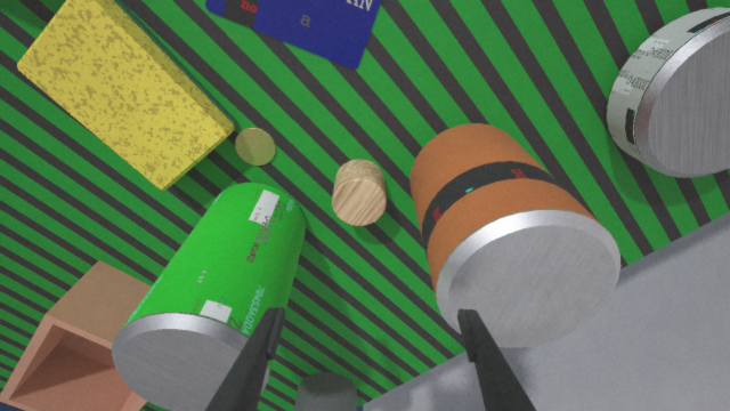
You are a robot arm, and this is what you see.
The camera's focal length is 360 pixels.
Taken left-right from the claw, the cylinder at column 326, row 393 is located four centimetres left.
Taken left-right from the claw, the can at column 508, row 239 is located five centimetres right.
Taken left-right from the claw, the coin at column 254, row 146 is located seven centimetres left.
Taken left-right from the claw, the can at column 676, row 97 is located fifteen centimetres right.
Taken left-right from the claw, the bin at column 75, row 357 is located twenty-six centimetres left.
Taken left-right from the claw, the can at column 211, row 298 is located seven centimetres left.
